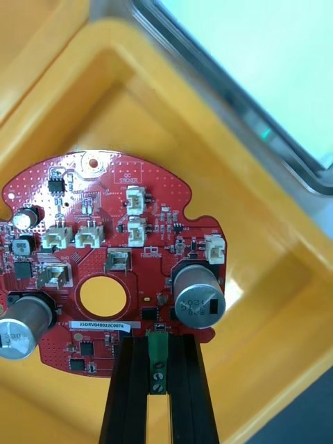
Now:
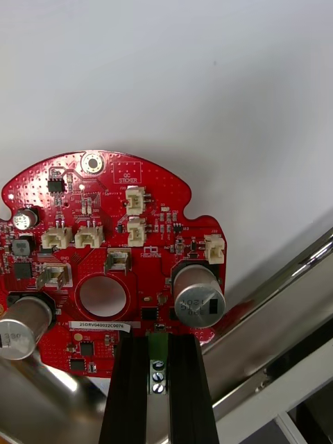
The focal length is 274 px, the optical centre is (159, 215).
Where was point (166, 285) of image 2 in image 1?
moved
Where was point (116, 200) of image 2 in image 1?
moved
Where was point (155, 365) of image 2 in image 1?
moved
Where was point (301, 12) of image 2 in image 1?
out of view
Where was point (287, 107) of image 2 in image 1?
out of view
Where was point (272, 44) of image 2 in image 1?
out of view
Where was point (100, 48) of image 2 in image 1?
out of view
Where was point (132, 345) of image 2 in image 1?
on the gripper
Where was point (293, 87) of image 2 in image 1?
out of view
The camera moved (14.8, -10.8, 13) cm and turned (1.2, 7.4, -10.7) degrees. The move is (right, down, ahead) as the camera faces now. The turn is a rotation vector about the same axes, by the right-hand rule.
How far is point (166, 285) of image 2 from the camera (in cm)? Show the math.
In image 1: it moved, so can't triangulate
Depth by eye: about 10.4 cm
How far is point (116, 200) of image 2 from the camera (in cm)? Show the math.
In image 1: it moved, so can't triangulate
Depth by eye: about 9.5 cm
